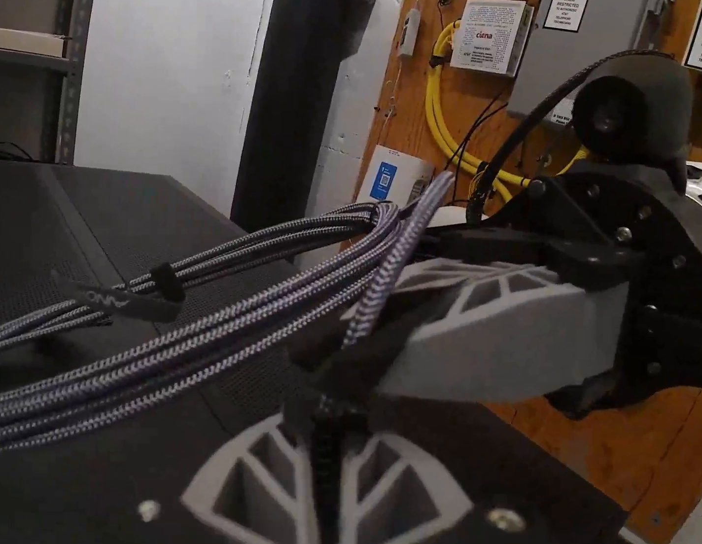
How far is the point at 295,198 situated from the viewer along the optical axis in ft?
5.810

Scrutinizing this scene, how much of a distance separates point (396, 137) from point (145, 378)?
144.3cm

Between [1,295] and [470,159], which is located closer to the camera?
[1,295]

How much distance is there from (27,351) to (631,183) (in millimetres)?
260

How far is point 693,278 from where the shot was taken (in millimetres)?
130

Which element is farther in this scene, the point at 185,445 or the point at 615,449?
the point at 615,449

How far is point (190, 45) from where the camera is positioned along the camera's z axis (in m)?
1.569

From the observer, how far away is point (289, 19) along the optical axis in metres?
1.541

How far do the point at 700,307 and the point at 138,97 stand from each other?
5.639ft

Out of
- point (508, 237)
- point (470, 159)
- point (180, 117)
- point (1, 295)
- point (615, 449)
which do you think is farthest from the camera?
point (180, 117)

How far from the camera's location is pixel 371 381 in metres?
0.094

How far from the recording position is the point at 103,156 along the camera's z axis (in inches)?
60.06

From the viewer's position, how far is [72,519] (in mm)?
141

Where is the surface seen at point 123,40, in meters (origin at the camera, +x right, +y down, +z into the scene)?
(-0.715, -0.743, 1.426)

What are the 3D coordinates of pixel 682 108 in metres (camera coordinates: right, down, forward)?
(0.112, -0.055, 0.152)

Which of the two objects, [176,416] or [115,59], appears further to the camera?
[115,59]

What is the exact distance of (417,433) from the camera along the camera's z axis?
243mm

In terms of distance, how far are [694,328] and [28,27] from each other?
5.605 ft

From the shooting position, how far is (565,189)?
155mm

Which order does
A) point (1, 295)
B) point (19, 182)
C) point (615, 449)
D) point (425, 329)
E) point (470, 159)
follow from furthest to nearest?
point (470, 159)
point (615, 449)
point (19, 182)
point (1, 295)
point (425, 329)

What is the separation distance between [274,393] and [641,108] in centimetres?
19.8

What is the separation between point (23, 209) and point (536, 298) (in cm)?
43.1

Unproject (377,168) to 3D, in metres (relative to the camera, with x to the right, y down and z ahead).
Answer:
(0.086, -0.317, 1.461)
